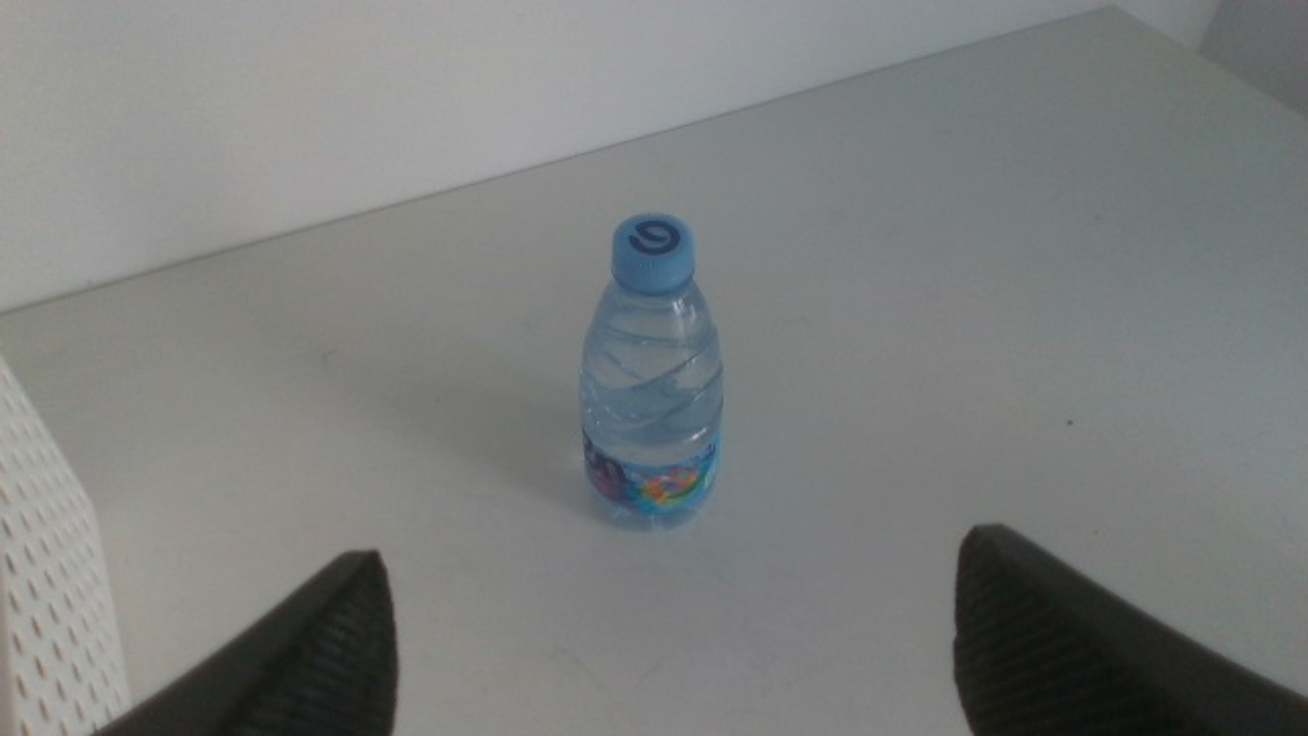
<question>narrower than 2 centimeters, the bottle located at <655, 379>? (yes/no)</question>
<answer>no</answer>
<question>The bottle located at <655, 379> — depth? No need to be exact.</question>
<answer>36 centimeters</answer>
